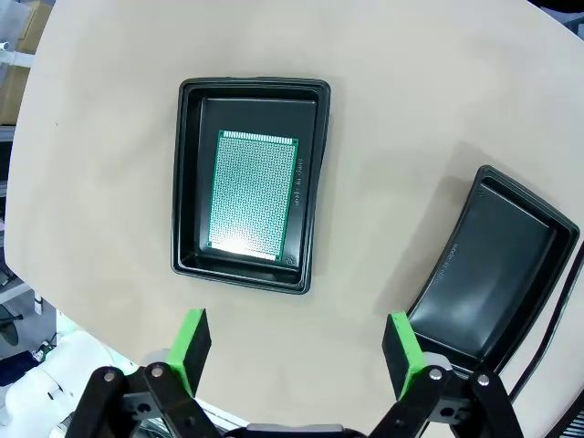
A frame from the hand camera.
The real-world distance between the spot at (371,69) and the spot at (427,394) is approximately 10.8 inches.
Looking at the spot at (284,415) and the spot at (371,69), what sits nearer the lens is the spot at (371,69).
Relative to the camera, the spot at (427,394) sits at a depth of 3.2 inches.
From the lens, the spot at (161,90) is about 12.2 inches away.
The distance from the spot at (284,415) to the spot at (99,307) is 11.1 inches.
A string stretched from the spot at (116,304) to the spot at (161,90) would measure 10.6 inches.
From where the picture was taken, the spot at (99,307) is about 15.1 inches away.
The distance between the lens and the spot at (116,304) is 14.8 inches.
